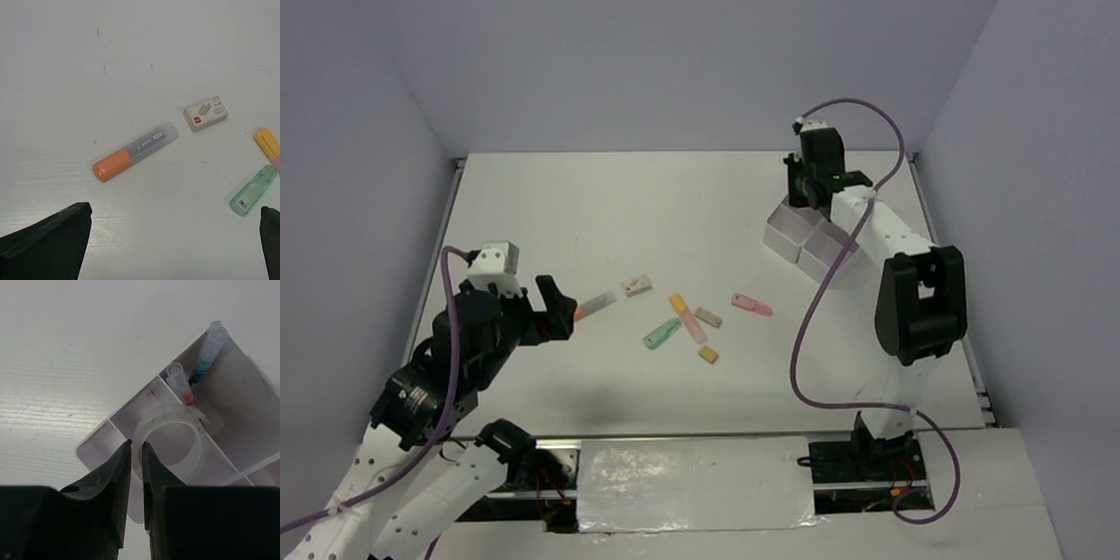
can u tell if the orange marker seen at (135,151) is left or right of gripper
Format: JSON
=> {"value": "left"}
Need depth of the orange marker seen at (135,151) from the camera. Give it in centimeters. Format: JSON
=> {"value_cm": 38.6}
